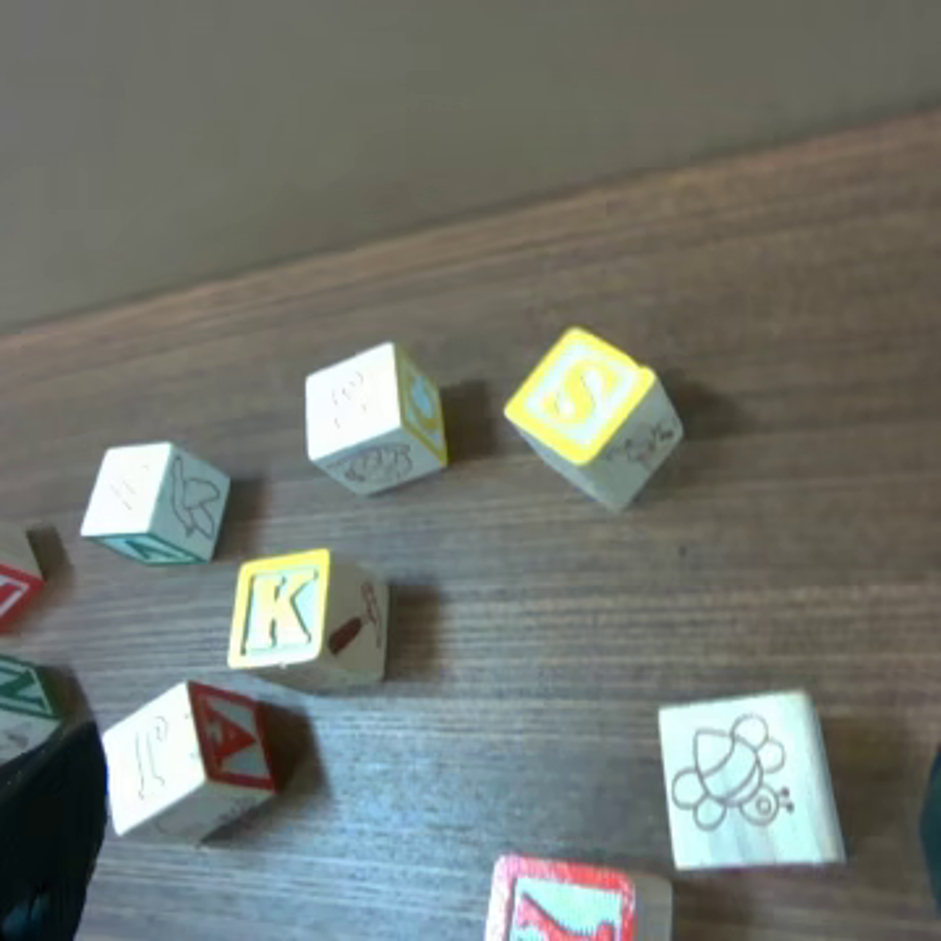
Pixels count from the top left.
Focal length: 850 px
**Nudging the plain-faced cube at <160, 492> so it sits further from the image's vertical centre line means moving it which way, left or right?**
left

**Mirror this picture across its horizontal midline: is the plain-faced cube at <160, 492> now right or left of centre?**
left

